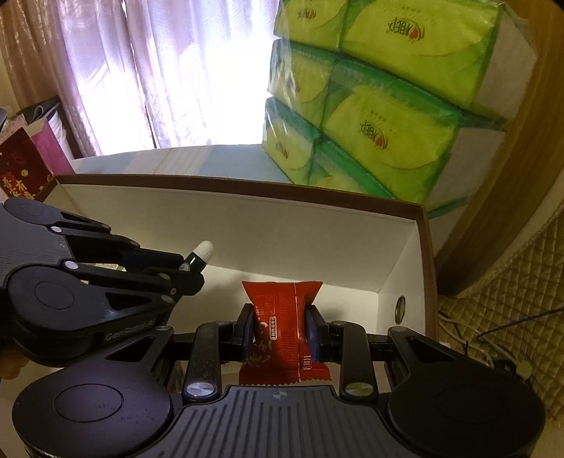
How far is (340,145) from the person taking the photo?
9.11 inches

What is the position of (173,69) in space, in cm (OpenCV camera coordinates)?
(-46.7, -70.8, 97.0)

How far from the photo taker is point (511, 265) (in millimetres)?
455

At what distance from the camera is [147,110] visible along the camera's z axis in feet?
3.624

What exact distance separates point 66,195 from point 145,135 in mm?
1192

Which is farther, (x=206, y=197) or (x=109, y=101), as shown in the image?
(x=109, y=101)

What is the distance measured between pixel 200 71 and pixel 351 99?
1.066 metres

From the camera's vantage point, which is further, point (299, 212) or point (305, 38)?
point (305, 38)

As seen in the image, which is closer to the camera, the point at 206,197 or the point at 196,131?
the point at 206,197

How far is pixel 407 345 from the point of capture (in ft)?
0.241

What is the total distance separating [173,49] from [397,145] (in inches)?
45.32

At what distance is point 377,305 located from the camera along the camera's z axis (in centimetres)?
22.6

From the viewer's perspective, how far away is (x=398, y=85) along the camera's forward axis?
15.4 centimetres

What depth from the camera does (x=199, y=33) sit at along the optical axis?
2.834 ft

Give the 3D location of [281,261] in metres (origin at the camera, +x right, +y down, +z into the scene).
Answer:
(0.000, 0.027, 0.227)

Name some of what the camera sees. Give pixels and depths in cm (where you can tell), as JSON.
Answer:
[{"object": "red carton", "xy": [18, 165]}, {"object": "red snack packet", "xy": [282, 314], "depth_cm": 11.2}, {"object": "balm tube", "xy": [200, 255]}]

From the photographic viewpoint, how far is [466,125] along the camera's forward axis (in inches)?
5.05

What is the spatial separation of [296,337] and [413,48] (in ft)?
0.596
